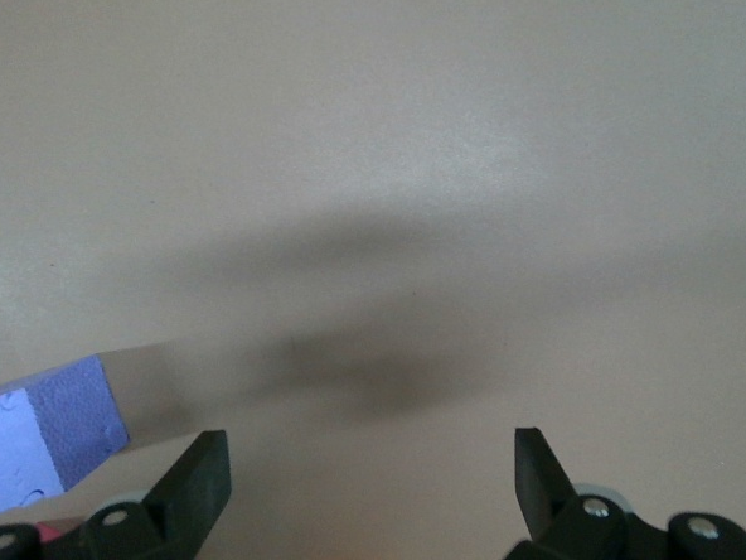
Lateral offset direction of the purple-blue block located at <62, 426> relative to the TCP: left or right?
left
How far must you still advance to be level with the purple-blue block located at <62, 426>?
95 millimetres
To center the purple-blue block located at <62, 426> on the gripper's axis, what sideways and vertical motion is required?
left 174 millimetres; down 42 millimetres
